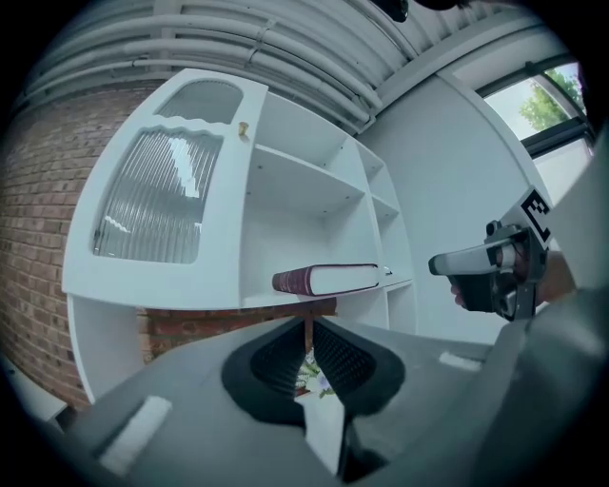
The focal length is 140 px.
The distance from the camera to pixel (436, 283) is 69.4 cm.
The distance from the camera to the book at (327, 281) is 20.9 cm.
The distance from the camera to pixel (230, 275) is 17.9 cm.
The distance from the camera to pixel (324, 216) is 63.4 cm.
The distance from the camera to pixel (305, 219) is 59.3 cm.
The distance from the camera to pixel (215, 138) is 21.0 cm.
